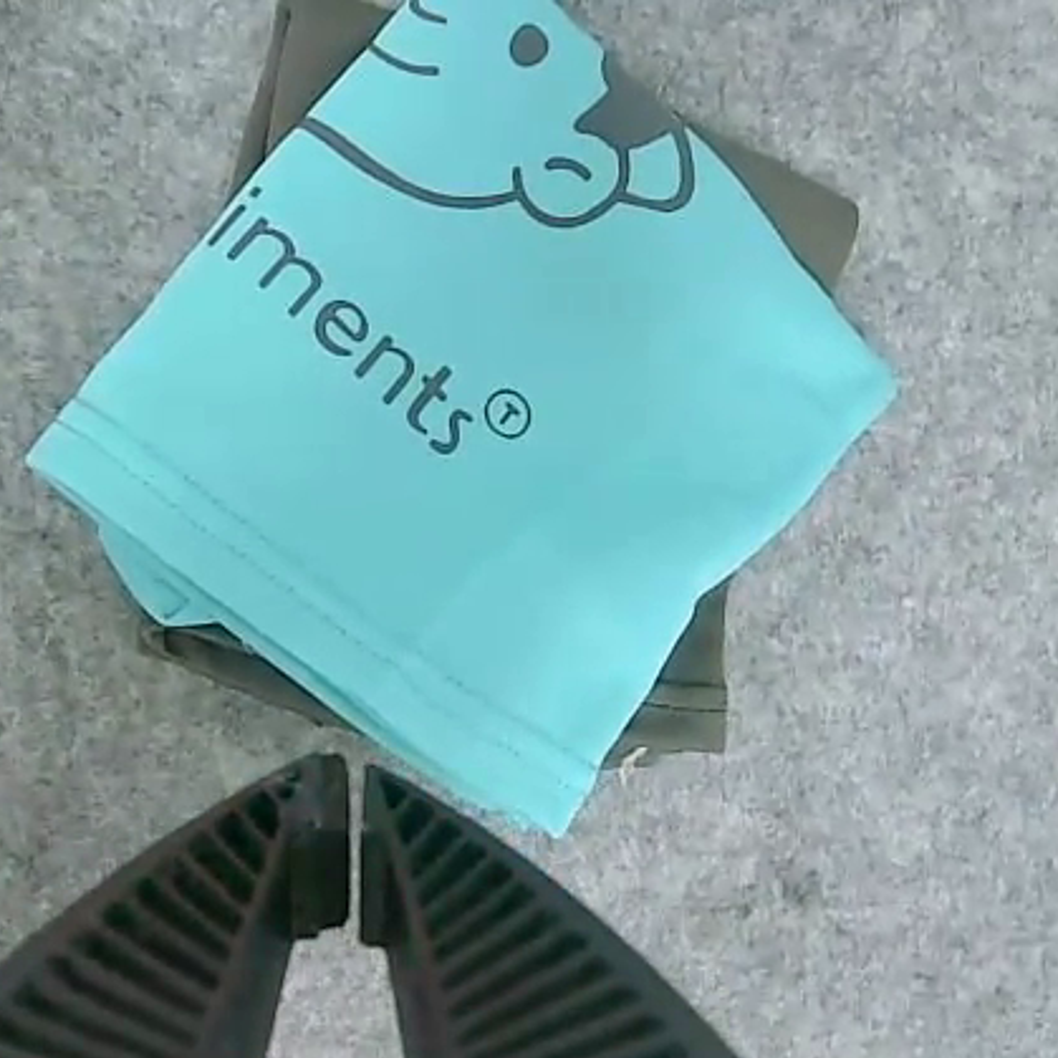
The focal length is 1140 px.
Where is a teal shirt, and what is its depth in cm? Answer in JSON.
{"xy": [483, 430], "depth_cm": 26.6}
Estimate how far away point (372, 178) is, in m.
0.26
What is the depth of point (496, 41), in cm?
26.7
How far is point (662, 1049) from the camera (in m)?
0.09
